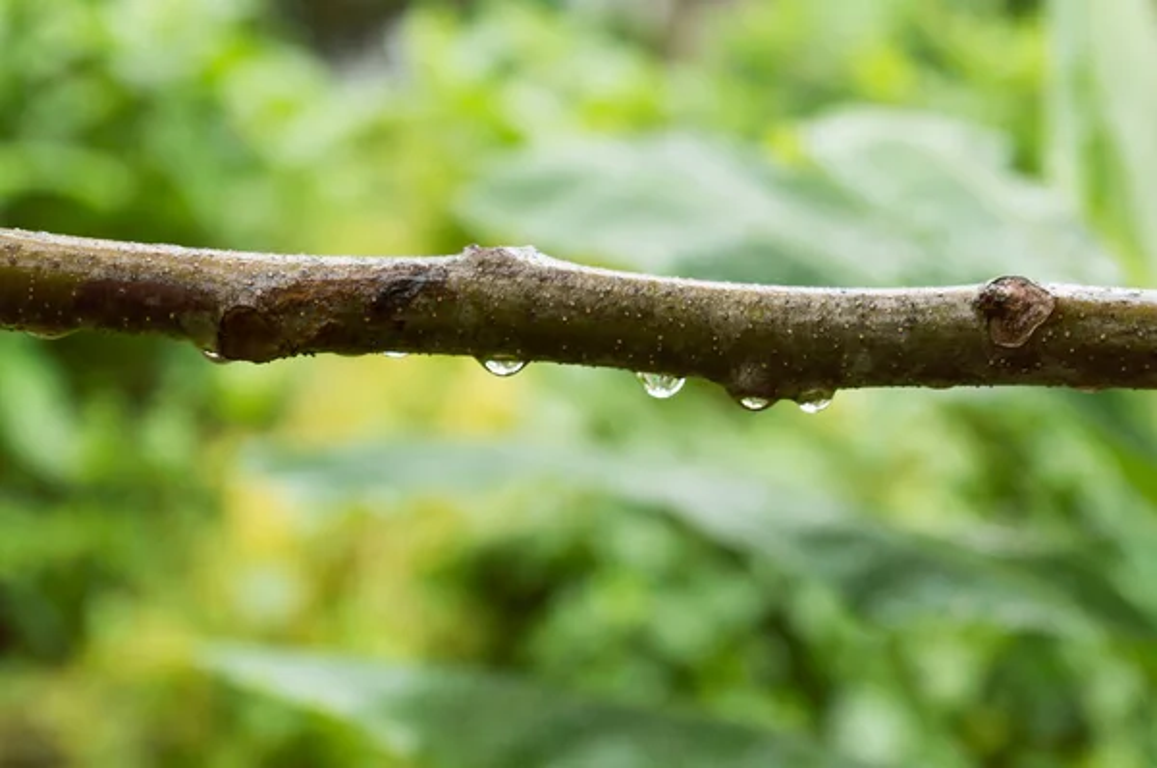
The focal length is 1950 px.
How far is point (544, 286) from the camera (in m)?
0.184
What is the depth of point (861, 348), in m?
0.184
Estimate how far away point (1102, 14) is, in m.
0.388
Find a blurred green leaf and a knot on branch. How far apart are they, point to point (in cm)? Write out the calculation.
Blurred green leaf: pixel (756, 527), depth ≈ 34.3 cm
Knot on branch: pixel (1013, 309), depth ≈ 18.2 cm
Offset in the image plane ≈ 3.3 cm
Depth offset = 34.3 - 18.2 = 16.1 cm
Distance = √(offset in the image plane² + depth offset²) = √(3.3² + 16.1²) = 16.4 cm
